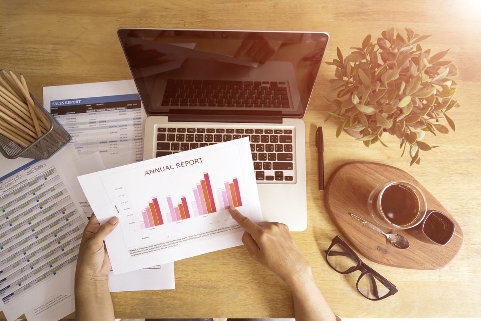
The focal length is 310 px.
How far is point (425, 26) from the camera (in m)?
0.651
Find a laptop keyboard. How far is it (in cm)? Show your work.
Location: (260, 138)
Edges: (157, 132), (294, 156)
Apparent size = √((294 - 157)² + (156 - 132)²) = 139 px
True size ≈ 26.9 cm
Distance from the camera = focal length · true size / apparent size = 310 · 26.9 / 139 = 60.0 cm
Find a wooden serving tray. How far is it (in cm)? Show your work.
Location: (372, 241)
Edges: (331, 177), (444, 265)
Apparent size = √((444 - 331)² + (265 - 177)²) = 143 px
True size ≈ 26.7 cm
Distance from the camera = focal length · true size / apparent size = 310 · 26.7 / 143 = 57.9 cm
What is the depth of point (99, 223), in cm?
56.6
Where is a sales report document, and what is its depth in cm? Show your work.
Location: (175, 204)
Edges: (101, 221), (254, 181)
Apparent size = √((254 - 101)² + (221 - 181)²) = 158 px
True size ≈ 28.5 cm
Distance from the camera = focal length · true size / apparent size = 310 · 28.5 / 158 = 55.9 cm
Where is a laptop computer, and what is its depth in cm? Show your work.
Location: (231, 100)
Edges: (120, 28), (305, 153)
Apparent size = √((305 - 120)² + (153 - 28)²) = 223 px
True size ≈ 40.3 cm
Distance from the camera = focal length · true size / apparent size = 310 · 40.3 / 223 = 56.0 cm
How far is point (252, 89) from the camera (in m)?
0.555
